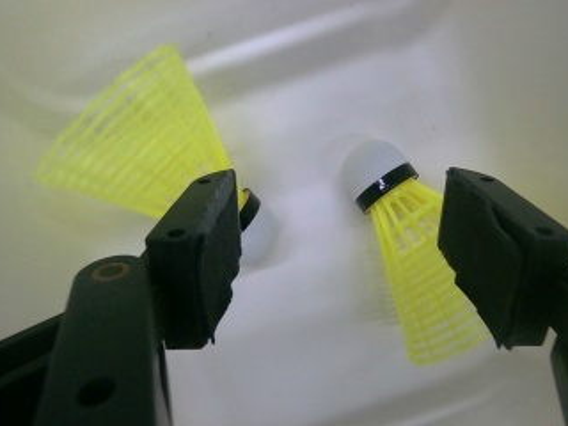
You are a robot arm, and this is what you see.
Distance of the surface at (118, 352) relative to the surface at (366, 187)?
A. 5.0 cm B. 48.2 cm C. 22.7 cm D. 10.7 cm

D. 10.7 cm

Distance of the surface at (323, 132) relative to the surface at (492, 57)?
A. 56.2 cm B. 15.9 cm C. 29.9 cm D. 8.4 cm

D. 8.4 cm

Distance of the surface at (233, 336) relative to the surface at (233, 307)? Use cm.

1.3 cm

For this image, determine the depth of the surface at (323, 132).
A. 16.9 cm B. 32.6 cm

A. 16.9 cm

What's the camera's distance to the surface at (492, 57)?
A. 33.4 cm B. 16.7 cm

B. 16.7 cm

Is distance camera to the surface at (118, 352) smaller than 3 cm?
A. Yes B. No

B. No

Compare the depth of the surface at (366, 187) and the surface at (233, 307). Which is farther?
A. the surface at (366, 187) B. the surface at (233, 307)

B. the surface at (233, 307)

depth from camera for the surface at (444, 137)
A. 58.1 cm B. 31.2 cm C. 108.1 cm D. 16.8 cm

D. 16.8 cm

